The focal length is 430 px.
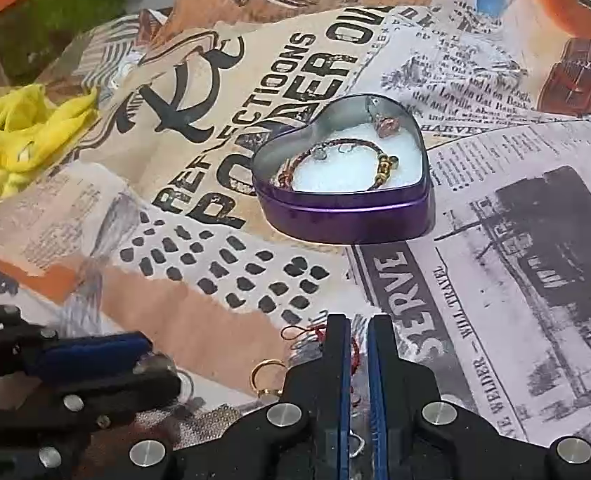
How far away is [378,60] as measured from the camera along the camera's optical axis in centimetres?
32.8

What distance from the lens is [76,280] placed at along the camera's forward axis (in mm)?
213

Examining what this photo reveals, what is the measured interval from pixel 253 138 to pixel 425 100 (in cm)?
12.7

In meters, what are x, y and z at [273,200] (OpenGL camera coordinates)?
(-0.012, 0.021, -0.232)

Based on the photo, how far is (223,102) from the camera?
1.116 feet

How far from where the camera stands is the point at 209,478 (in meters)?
0.066

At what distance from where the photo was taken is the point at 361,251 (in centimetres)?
22.3

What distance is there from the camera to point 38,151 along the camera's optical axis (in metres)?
0.519

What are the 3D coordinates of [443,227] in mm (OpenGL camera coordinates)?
(78, 6, -221)

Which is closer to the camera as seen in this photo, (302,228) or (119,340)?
(119,340)

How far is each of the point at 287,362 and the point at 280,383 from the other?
10 mm

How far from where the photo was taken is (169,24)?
0.595 metres

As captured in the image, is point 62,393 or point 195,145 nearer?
point 62,393

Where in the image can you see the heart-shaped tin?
(343, 187)

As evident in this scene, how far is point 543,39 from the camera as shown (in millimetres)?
413

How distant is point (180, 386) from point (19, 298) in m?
0.115

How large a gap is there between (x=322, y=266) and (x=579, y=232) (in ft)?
0.449

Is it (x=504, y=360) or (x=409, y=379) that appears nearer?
(x=409, y=379)
